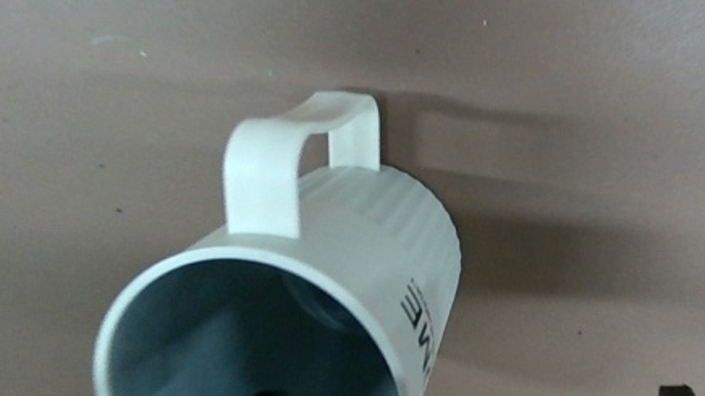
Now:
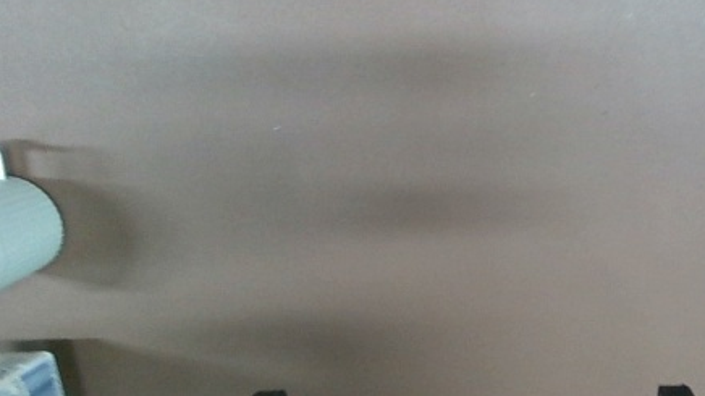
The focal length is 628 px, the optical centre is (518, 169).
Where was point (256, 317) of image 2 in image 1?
out of view
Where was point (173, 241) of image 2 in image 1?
out of view
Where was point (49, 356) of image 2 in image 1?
out of view
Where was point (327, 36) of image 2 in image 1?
out of view
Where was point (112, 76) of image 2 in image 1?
out of view
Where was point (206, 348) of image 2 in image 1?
out of view
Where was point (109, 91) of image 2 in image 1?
out of view
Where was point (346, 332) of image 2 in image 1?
out of view
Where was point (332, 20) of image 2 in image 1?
out of view
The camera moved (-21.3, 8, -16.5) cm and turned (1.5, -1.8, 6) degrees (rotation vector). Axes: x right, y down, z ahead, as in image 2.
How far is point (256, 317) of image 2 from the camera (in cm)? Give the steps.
Same point in image 1: out of view, so can't triangulate
Depth by eye ≈ 47.7 cm
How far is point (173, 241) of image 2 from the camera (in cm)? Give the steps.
Same point in image 1: out of view, so can't triangulate
Depth by eye ≈ 46.6 cm
